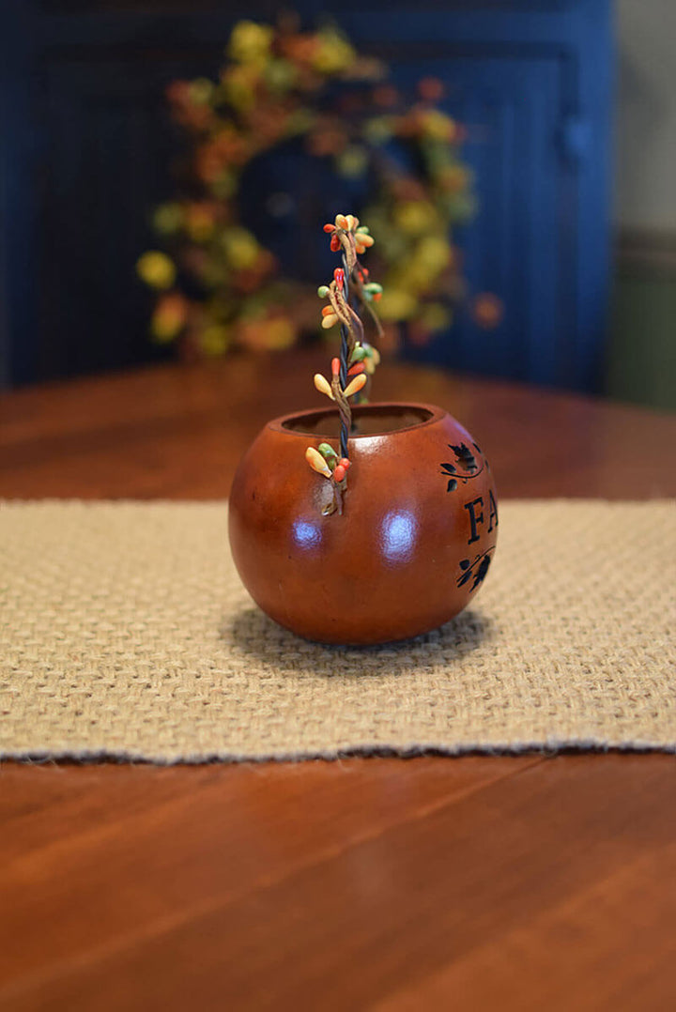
In camera coordinates, the berry sprig @ (350, 346) has a depth of 727 millimeters.
Measured from the camera, the round gourd bowl @ (376, 529) is 732 millimeters away.
The direct distance between the round gourd bowl @ (376, 529) and the berry sprig @ (350, 346) works out to 80 millimeters.
The distance from point (121, 783) to point (43, 837) is 46 millimeters.
